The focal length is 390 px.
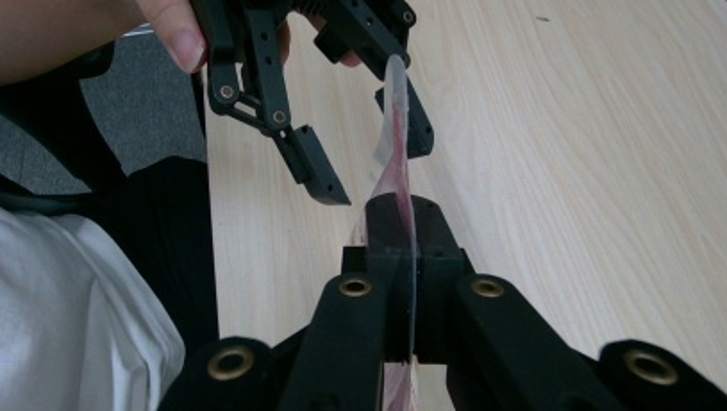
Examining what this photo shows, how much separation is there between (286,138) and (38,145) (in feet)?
4.193

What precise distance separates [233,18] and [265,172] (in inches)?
8.36

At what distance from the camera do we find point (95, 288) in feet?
1.091

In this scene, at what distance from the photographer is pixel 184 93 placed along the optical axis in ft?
3.620

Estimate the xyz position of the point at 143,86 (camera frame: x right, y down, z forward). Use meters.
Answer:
(-0.635, -0.344, 1.114)

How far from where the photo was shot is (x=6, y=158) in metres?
1.072

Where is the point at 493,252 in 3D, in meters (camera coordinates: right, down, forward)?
(0.113, 0.041, 0.338)

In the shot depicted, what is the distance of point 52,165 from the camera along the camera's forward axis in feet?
3.502

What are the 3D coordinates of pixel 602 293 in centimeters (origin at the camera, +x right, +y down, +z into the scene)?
(20.2, 7.5, 32.6)

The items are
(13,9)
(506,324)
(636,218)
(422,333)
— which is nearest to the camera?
(506,324)

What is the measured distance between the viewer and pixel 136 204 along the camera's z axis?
16.63 inches

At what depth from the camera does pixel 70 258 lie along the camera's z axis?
33.0 centimetres

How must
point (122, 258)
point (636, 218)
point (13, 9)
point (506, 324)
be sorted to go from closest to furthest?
point (506, 324)
point (13, 9)
point (636, 218)
point (122, 258)

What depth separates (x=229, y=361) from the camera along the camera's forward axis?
0.190ft

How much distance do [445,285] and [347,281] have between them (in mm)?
21

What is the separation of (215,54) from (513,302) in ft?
0.457

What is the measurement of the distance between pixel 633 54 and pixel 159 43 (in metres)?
1.221

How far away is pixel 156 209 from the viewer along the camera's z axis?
0.421m

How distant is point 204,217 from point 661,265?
1.452 feet

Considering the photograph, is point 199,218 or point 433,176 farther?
point 199,218

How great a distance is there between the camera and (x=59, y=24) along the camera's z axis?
25.2 centimetres

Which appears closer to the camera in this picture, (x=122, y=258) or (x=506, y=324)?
(x=506, y=324)
